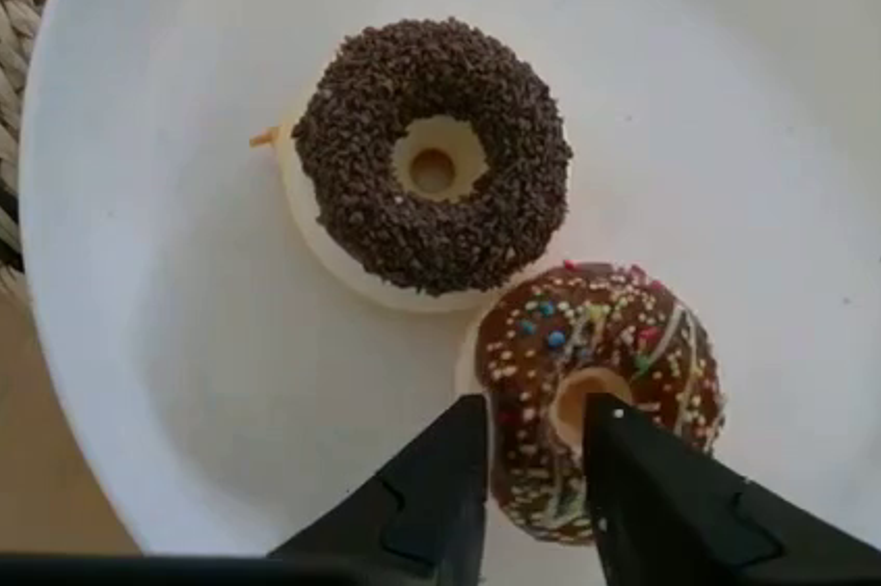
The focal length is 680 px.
Wiping the photo from its left edge toward its right edge, which gets reached sooner, the chocolate-crumb donut seen at 431,156 or the sprinkled chocolate donut seen at 645,335?
The chocolate-crumb donut
Imagine arms parked at each side of the frame. Which arm, right or left, would need to stretch more to reach the white plate seen at 158,240?
Right
If you cut the photo in half but wanted to keep the part of the white plate seen at 158,240, which half would you keep, left or right?
Left
Which way should the wrist shift in the image, right or left, to go from hovering above the sprinkled chocolate donut seen at 645,335 to hovering above the chocolate-crumb donut seen at 431,156?
Left
